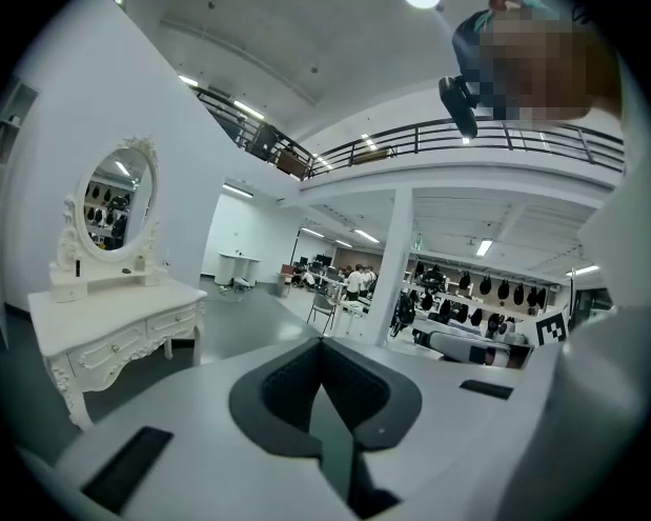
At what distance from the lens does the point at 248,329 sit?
2.00 m

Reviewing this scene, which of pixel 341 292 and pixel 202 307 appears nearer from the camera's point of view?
pixel 202 307

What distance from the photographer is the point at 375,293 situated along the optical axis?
6.412ft

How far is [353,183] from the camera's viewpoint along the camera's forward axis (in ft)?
8.13

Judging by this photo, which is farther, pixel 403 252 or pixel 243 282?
pixel 243 282

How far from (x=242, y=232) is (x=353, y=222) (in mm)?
3393

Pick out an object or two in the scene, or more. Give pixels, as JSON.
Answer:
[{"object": "dressing table", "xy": [116, 327]}]

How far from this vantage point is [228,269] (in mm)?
3530

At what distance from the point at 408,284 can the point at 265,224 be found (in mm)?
4069

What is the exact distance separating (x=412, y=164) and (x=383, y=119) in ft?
11.61

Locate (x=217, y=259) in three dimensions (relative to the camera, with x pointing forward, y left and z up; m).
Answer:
(3.634, 2.808, 0.022)

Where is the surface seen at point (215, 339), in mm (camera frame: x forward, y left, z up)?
(1519, 1289, -930)

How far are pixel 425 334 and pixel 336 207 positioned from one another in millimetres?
3636

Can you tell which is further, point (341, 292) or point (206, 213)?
point (341, 292)

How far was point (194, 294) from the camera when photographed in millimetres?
862

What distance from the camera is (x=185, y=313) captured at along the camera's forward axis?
0.74 metres

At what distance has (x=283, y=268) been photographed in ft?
16.71

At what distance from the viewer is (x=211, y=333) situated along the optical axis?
1.61 meters
